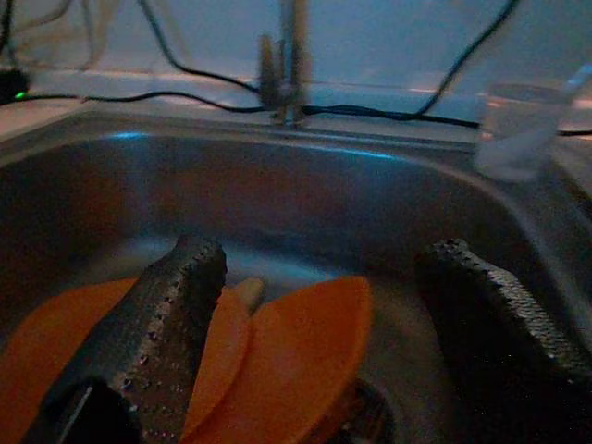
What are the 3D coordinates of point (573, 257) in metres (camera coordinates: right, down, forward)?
(0.175, 0.026, 0.231)

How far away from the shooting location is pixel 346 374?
0.230 metres

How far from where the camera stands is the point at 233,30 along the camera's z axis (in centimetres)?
42.6

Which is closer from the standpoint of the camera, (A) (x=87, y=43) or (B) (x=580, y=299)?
(B) (x=580, y=299)

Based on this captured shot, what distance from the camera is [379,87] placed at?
43.1 centimetres

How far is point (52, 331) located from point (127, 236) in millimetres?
130

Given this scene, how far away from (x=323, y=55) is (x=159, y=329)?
424 millimetres

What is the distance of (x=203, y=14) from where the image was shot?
42.5 cm

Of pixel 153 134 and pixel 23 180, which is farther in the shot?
pixel 153 134

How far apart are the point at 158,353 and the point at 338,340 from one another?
0.231 meters

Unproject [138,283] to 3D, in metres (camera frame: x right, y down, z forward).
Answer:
(-0.030, 0.013, 0.071)

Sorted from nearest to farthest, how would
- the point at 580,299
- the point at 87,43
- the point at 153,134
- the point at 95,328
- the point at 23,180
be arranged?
the point at 95,328
the point at 580,299
the point at 23,180
the point at 153,134
the point at 87,43

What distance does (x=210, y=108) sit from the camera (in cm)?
47.4

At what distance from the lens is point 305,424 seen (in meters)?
0.211

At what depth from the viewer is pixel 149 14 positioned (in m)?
0.443

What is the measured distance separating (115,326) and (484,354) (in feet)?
0.224

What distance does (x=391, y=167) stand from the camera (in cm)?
36.3
